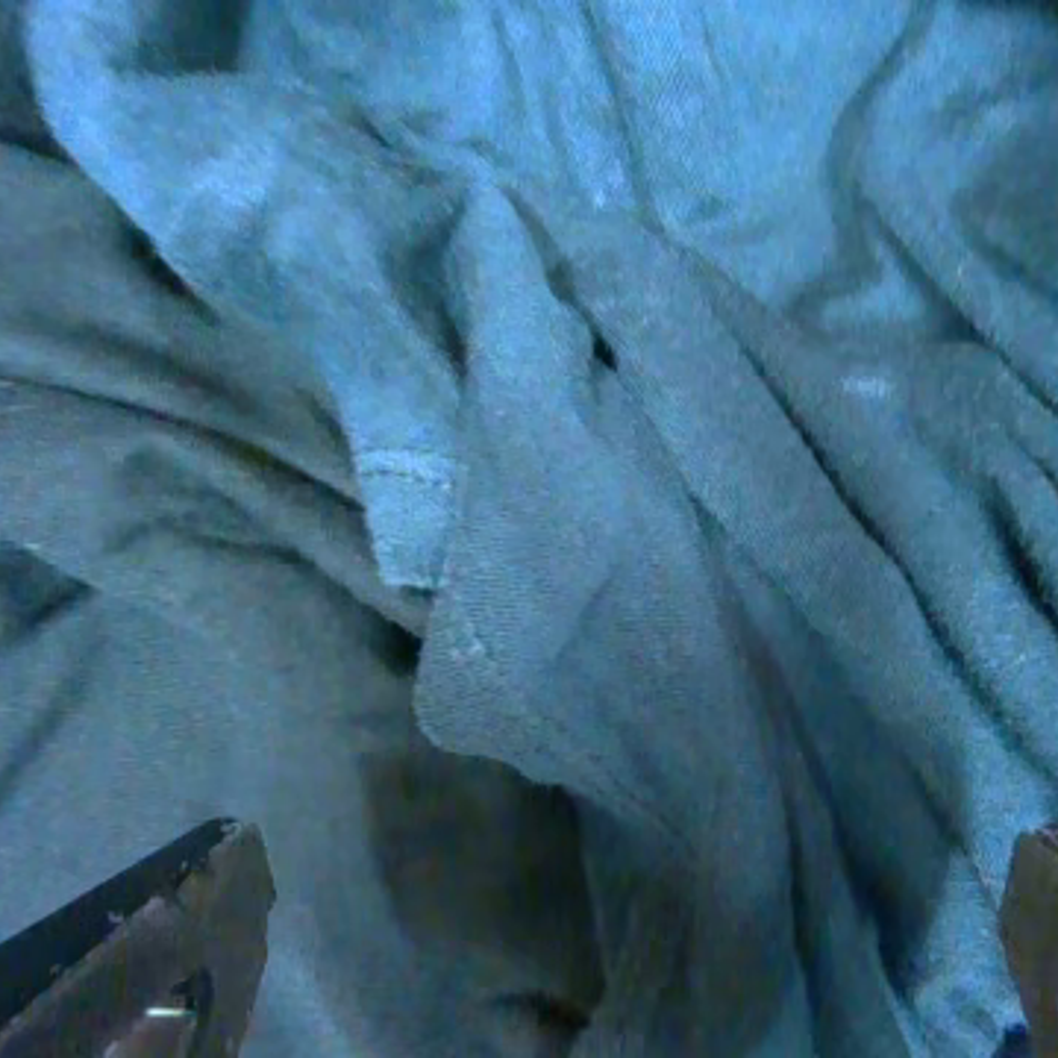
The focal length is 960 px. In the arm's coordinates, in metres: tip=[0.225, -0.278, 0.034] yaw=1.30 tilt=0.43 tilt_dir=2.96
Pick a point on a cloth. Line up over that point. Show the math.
Cloth: at (653, 459)
Where the gripper would land: (641, 814)
Gap right in the image ≈ 0.002 m
Gap up in the image ≈ 0.043 m
Image right, in the arm's axes = (cos(yaw), sin(yaw)) = (cos(1.30), sin(1.30)) = (0.267, 0.964)
Image up, in the arm's axes = (-sin(yaw), cos(yaw)) = (-0.964, 0.267)
Move = gap right × image right + gap up × image up = 0.002 × (0.267, 0.964) + 0.043 × (-0.964, 0.267) = (-0.041, 0.013) m
Goal = tip + move = (0.225, -0.278) + (-0.041, 0.013) = (0.184, -0.265) m
Distance to move = √((-0.041)² + 0.013²) = 0.043 m
Already lined up (within 0.02 m)? 0.043 ≥ 0.02, so no
